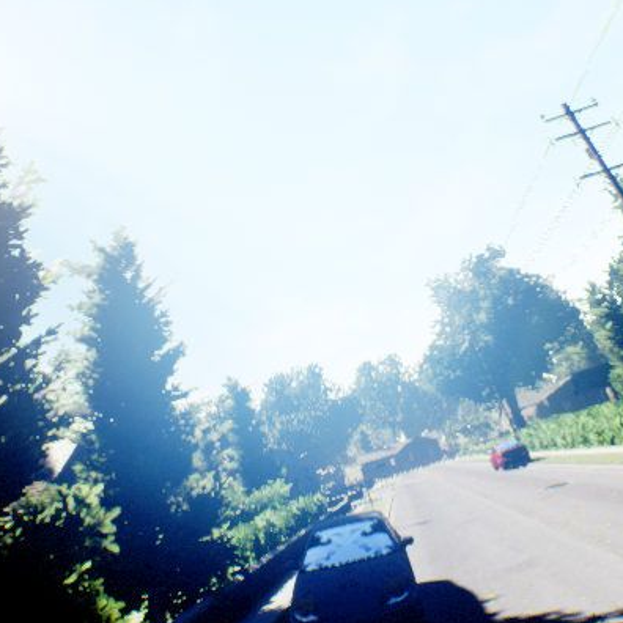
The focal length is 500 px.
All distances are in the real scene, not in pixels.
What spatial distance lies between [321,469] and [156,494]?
7073cm

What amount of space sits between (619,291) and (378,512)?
7021 cm

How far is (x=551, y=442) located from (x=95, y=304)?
3405 centimetres

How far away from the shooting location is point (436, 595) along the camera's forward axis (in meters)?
10.3

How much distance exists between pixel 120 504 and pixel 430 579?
7103 millimetres

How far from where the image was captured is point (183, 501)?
14.3m

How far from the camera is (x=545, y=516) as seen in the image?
14504 millimetres

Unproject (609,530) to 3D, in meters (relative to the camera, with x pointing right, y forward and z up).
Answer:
(5.94, 10.88, -4.24)

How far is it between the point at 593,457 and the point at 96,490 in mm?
23009

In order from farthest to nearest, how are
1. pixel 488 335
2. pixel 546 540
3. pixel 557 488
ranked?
1. pixel 488 335
2. pixel 557 488
3. pixel 546 540

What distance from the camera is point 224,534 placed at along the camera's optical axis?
48.1 feet

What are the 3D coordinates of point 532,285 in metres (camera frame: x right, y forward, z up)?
(28.40, 65.09, 3.80)

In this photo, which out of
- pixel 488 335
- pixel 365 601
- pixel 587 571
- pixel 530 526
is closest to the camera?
pixel 365 601

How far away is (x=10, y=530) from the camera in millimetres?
8095

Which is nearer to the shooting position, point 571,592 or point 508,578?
point 571,592

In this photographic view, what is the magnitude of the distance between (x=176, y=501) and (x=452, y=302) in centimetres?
6377

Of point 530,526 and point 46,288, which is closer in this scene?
point 46,288

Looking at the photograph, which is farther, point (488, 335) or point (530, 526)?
point (488, 335)

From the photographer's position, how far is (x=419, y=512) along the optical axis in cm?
2558

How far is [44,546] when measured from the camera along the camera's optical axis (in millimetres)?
7036

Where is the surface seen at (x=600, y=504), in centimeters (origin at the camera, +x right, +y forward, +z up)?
(738, 1386, -477)

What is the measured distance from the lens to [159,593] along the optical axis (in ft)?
43.3

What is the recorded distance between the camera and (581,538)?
11.0 meters
